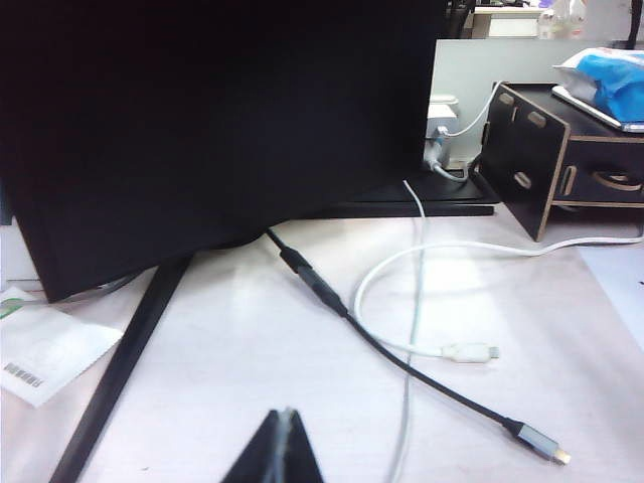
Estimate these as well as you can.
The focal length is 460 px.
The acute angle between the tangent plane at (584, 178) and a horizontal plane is 86 deg.
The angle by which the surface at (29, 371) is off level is 3 deg.
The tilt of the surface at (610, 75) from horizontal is 44 deg.
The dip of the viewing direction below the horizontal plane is 30 deg.
